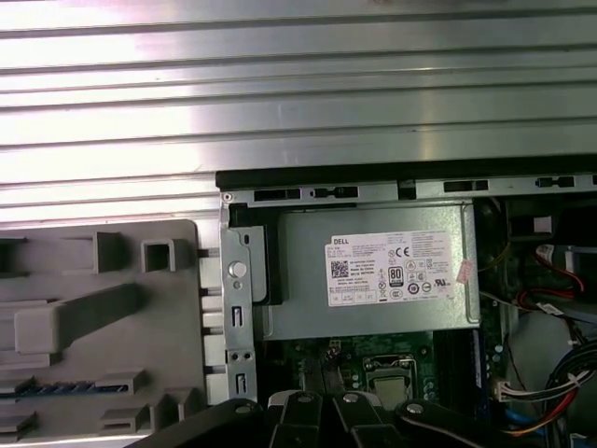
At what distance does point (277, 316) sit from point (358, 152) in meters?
0.223

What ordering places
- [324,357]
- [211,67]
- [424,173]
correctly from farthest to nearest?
[211,67], [324,357], [424,173]

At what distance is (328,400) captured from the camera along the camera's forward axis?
0.116m

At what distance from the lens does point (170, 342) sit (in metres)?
0.370

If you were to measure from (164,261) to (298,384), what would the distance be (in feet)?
0.581

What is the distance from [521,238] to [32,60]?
0.481m

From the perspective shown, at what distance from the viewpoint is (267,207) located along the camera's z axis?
0.215 meters

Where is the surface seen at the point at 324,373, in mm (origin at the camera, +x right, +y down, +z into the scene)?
(25, 142, 358)

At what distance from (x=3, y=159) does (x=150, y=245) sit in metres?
0.196

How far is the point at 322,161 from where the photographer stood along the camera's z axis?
0.384 metres

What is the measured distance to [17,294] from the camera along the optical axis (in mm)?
367

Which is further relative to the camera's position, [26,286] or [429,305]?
[26,286]

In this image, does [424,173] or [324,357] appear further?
[324,357]

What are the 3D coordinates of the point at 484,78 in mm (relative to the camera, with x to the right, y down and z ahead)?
(199, -159, 391)

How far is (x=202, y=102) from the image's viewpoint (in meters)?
0.383

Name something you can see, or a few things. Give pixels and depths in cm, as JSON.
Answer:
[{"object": "grey fixture", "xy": [112, 280], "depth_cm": 37.0}]

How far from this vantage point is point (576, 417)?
0.379 m

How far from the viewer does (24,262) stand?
0.369 metres
